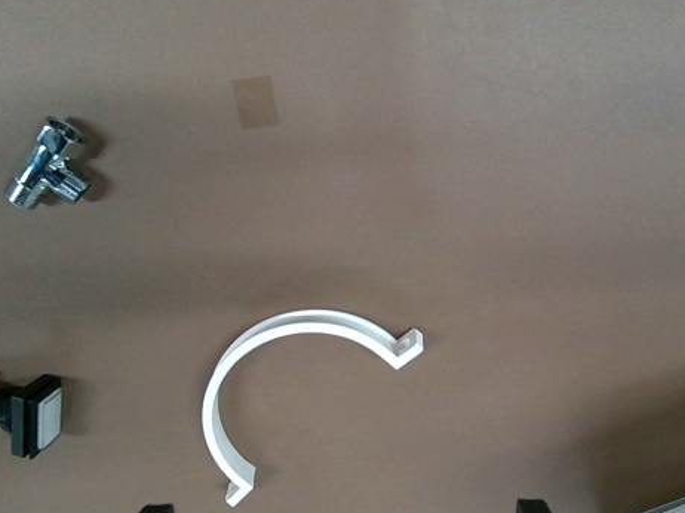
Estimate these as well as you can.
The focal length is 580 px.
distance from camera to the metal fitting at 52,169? Looks like 0.366 m.
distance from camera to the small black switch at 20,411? Looks like 0.402 m.
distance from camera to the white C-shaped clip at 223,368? Looks like 0.406 m.
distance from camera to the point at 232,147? Looks like 0.376 m.
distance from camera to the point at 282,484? Looks like 0.459 m.
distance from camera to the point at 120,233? Looks like 0.392 m.
